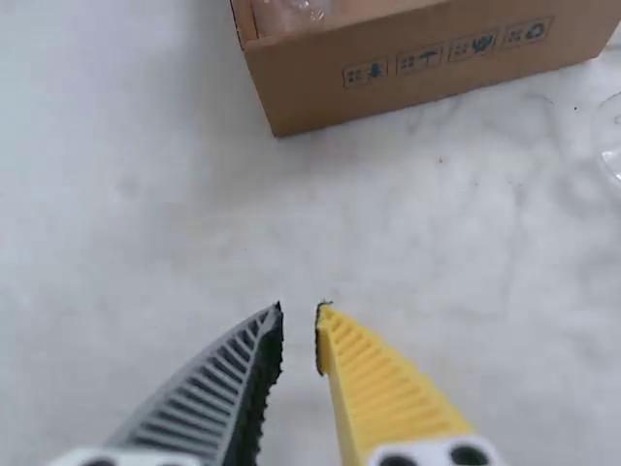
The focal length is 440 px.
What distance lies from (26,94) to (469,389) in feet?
0.846

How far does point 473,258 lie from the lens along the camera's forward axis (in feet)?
0.562

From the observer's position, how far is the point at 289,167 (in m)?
0.198

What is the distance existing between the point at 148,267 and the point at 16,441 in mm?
78

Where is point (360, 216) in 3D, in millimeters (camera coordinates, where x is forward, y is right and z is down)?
(184, 20, -8)

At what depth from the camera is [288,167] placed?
0.198 m

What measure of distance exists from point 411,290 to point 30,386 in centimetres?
15.2

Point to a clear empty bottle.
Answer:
(611, 136)

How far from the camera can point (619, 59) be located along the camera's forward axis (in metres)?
0.202

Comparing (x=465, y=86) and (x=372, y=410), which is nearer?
(x=372, y=410)

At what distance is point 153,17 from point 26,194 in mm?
120

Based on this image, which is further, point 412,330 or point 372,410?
point 412,330

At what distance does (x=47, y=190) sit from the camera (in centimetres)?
20.7

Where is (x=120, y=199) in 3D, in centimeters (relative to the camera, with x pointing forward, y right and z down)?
(20.1, -8.7, -1.6)

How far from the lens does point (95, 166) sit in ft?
0.690

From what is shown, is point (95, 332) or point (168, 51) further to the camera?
point (168, 51)

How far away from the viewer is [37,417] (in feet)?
0.538

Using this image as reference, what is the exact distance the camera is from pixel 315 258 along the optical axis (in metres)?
0.178
